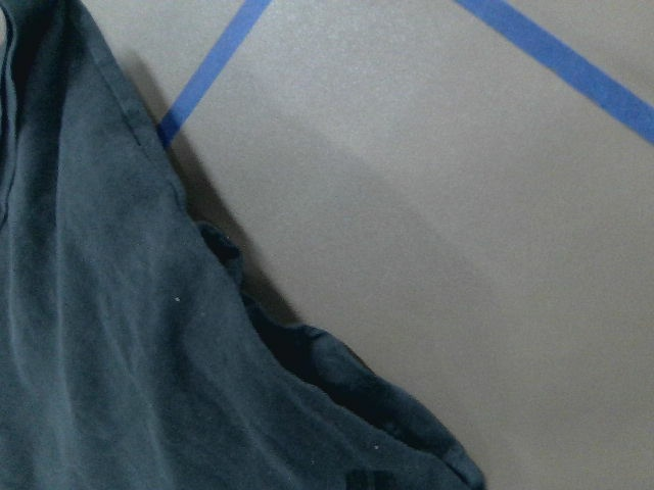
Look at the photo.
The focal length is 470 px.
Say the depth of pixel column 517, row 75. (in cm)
about 17.1 cm
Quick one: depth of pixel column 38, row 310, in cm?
about 20.1 cm
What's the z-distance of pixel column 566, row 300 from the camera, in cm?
about 16.7 cm
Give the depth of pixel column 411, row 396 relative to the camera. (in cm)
about 17.9 cm
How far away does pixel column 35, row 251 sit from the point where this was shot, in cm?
about 19.9 cm
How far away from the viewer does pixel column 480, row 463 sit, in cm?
about 17.5 cm
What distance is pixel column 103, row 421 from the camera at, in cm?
about 19.2 cm
